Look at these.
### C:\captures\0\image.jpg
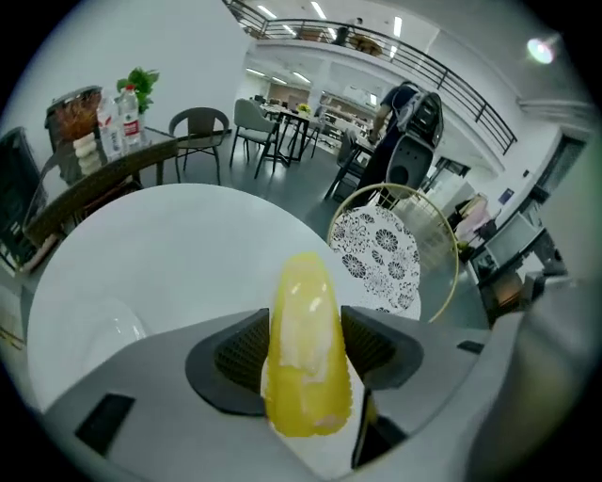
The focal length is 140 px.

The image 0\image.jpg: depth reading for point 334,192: 180cm
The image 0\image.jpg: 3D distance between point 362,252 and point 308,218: 95cm
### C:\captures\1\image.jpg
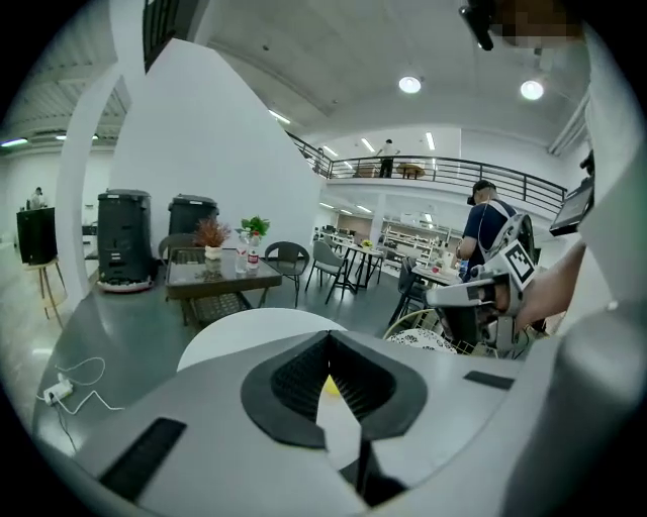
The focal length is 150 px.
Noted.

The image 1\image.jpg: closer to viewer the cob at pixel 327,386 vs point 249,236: The cob at pixel 327,386
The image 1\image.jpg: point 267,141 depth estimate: 230cm
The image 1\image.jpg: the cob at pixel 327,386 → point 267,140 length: 332cm
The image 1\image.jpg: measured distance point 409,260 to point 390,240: 283cm
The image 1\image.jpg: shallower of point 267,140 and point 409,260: Point 409,260
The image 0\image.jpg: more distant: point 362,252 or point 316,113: Point 316,113
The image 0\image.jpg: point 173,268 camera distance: 13cm
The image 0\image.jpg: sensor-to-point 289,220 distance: 24cm
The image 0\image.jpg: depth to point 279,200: 143cm
